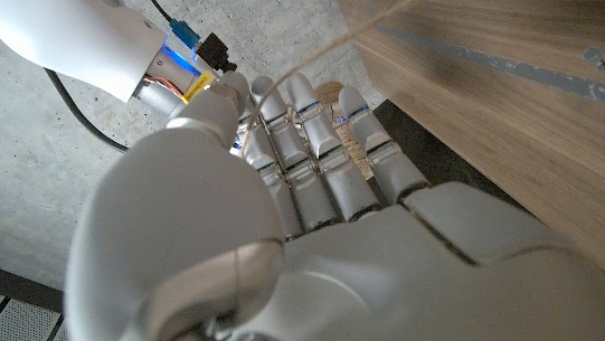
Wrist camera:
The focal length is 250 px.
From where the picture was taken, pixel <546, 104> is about 27 cm away.
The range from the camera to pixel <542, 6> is 22 cm.
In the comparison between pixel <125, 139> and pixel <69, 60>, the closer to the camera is pixel <69, 60>.
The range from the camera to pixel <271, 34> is 73 cm.
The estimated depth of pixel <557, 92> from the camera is 25 cm.
